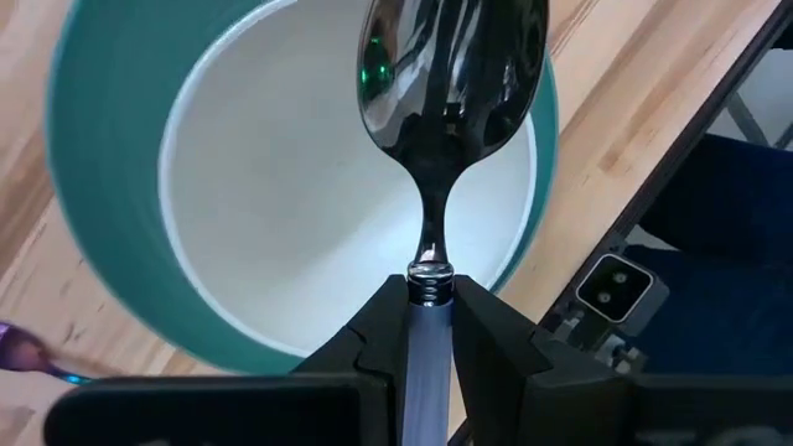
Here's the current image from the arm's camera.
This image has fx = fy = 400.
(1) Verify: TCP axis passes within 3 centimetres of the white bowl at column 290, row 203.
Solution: No
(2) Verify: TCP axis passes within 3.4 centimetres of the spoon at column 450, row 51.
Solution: No
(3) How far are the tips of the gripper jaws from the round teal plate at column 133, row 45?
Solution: Close to 16.8 centimetres.
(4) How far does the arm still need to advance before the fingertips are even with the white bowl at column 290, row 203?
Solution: Around 11.7 centimetres to go.
